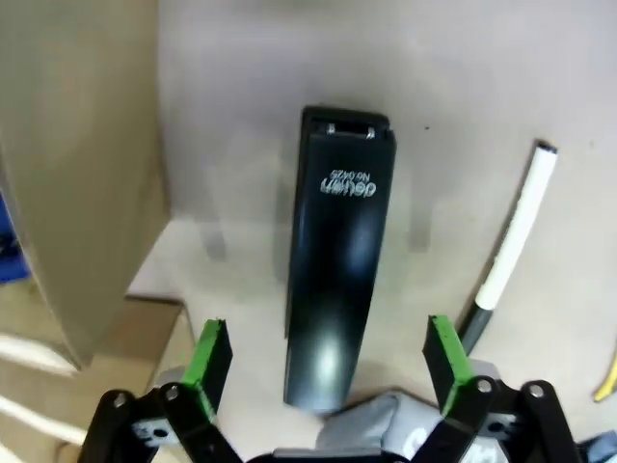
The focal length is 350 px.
How much farther from the camera is the surface at (528, 295) than the black-and-white marker pen at (510, 242)? Answer: 2.5 cm.
In terms of distance from the camera, does the surface at (269, 318) exceed the surface at (252, 68)? (Y/N) Answer: Y.
What's the distance to the black stapler at (339, 258) from the camera position? Answer: 11.3 cm.
How far back is the surface at (435, 310) relative to the surface at (458, 90), as seen by the camera? Answer: 5.9 cm.
